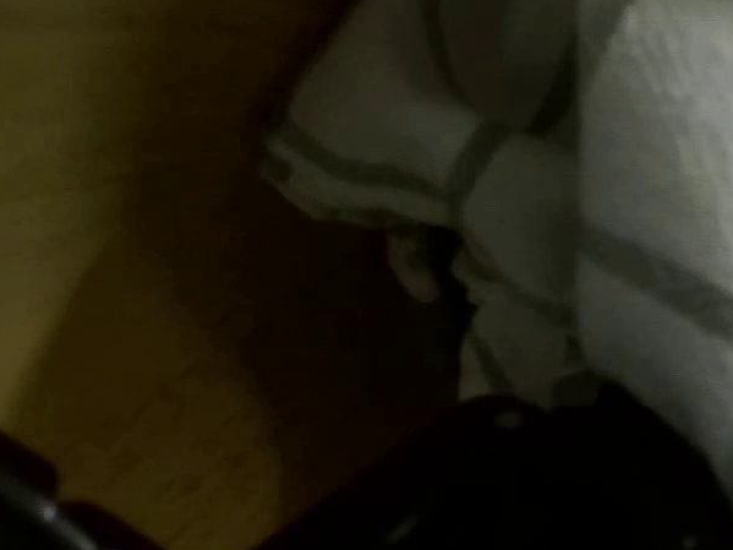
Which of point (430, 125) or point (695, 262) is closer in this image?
point (695, 262)

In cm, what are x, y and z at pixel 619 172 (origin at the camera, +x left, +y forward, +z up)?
(-3.0, 10.4, 1.2)

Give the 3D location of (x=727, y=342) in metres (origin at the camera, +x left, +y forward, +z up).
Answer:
(-0.041, 0.098, -0.008)

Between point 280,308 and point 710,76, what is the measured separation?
0.333 ft

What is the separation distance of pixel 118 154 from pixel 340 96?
3.3cm

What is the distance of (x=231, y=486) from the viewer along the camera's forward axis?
181 mm

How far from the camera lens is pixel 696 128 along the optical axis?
0.324ft

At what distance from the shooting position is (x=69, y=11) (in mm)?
103

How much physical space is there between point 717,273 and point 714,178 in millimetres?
11

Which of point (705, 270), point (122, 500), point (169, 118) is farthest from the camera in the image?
point (122, 500)

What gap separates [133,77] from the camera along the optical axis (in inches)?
4.63

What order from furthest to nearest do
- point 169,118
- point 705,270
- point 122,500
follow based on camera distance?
point 122,500, point 169,118, point 705,270

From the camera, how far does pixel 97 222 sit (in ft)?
0.426

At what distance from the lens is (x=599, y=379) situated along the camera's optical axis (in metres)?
0.128

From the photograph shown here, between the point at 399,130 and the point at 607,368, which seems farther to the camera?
the point at 399,130

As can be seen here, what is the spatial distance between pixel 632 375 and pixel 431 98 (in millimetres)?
51

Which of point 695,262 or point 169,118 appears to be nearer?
point 695,262

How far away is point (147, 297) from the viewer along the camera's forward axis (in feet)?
0.484

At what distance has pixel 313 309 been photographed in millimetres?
186

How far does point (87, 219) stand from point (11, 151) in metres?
0.019

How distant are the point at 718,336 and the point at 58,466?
0.100m

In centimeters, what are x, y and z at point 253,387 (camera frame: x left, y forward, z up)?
(2.1, 18.1, -2.2)

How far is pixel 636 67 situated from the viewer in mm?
102
